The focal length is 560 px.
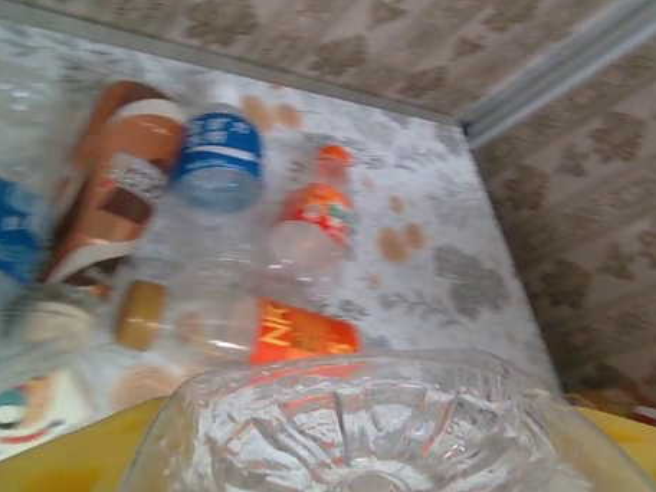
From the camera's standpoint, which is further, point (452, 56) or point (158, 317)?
point (452, 56)

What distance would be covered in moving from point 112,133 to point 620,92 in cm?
59.1

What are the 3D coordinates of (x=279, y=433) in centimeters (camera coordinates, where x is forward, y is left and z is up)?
(9.1, 0.8, -3.0)

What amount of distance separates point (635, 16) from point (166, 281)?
59.9 cm

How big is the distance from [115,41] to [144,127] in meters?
0.142

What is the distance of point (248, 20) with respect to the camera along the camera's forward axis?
503 millimetres

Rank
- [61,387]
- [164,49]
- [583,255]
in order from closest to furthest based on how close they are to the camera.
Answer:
[61,387] → [164,49] → [583,255]

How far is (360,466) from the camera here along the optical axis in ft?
0.284

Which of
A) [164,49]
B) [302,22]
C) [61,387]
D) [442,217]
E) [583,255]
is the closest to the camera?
[61,387]

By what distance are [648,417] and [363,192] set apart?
40.1 centimetres

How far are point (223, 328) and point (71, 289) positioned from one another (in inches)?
3.45

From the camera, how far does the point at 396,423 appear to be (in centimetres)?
9.0

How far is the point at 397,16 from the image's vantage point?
550mm

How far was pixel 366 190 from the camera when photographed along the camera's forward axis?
0.561 meters

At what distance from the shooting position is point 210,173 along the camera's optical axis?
0.381 m

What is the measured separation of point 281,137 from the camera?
514 mm

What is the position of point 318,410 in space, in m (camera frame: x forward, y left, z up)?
(0.093, 0.001, -0.027)

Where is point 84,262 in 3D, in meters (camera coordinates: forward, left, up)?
(0.318, 0.133, -0.009)

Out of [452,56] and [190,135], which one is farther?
[452,56]

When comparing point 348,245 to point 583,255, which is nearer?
point 348,245

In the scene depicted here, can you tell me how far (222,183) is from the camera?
389 mm

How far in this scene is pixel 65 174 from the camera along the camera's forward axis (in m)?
0.338

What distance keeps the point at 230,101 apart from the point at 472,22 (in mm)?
285
